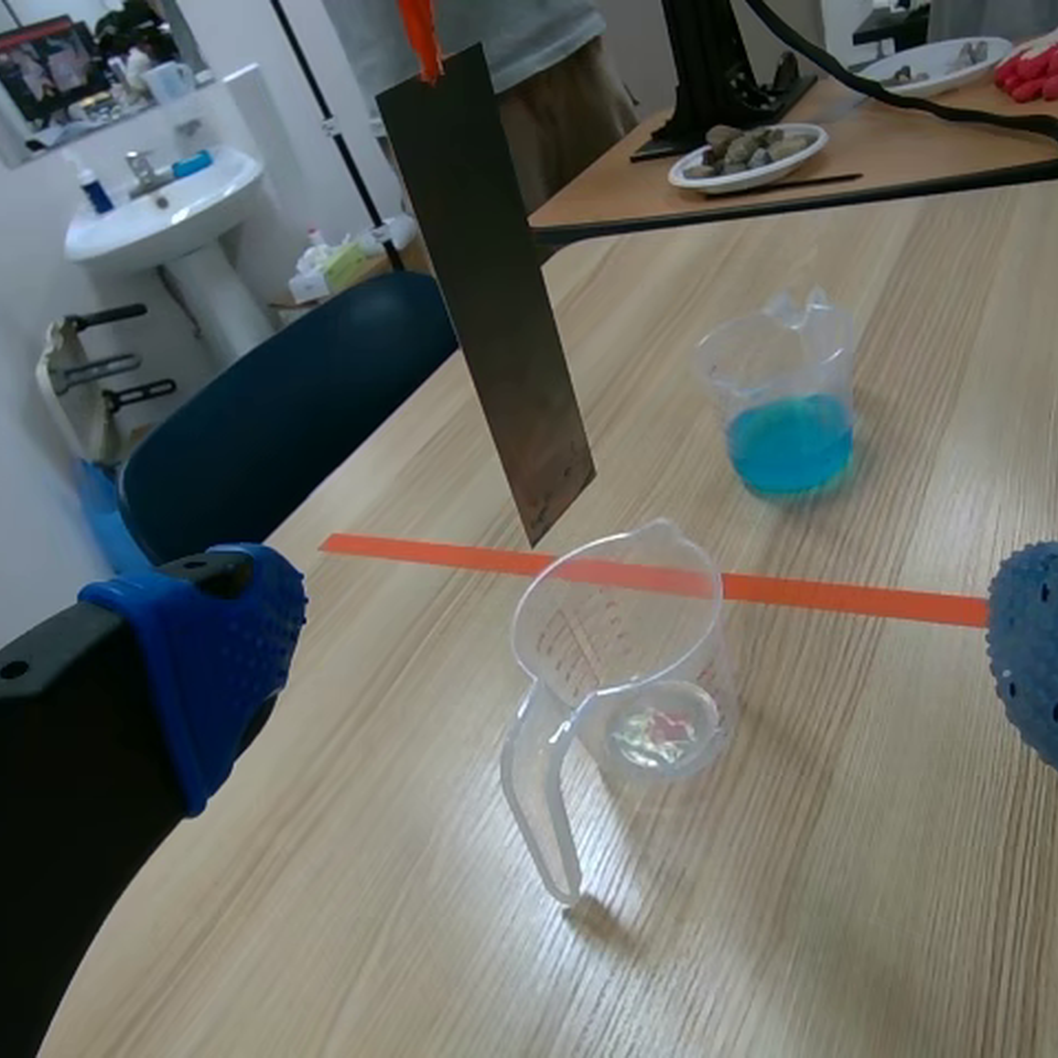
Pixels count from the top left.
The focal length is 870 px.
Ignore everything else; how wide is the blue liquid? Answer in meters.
0.07 metres.
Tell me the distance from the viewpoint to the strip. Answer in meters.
0.43 metres.
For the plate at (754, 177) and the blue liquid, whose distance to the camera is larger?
The plate.
